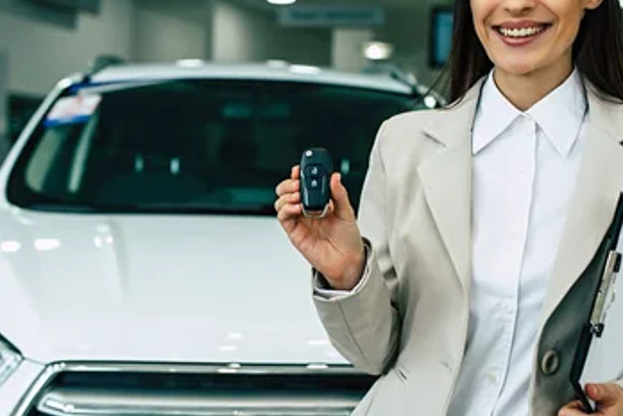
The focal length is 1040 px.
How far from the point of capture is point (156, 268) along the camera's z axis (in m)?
2.21

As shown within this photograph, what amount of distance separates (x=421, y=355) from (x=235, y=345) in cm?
73

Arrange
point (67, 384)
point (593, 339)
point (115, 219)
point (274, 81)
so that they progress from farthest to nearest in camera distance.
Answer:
1. point (274, 81)
2. point (115, 219)
3. point (67, 384)
4. point (593, 339)

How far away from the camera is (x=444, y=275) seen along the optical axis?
1236 millimetres

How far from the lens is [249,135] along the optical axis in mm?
3102

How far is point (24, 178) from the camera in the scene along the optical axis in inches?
116

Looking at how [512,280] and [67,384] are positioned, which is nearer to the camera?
[512,280]

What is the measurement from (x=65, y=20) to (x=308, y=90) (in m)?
8.74

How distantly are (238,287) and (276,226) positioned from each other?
0.47m

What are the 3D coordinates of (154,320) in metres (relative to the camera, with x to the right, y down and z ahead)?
(-0.30, 0.21, 1.98)

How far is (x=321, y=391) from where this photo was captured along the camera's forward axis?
76.8 inches

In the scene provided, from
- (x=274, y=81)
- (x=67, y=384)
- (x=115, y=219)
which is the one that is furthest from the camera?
(x=274, y=81)

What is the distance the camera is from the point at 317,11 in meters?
13.8

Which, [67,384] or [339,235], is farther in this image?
[67,384]

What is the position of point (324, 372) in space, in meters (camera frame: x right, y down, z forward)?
(0.02, 0.30, 1.92)

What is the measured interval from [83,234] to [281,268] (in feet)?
1.80

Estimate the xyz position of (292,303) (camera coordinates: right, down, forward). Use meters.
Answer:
(-0.04, 0.19, 2.05)

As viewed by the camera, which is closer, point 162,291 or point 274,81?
point 162,291

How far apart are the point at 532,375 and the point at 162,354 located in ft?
3.12

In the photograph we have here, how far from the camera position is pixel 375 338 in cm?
126

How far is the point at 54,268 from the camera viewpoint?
2231mm

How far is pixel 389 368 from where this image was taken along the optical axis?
1337mm

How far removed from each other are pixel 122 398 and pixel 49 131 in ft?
4.57
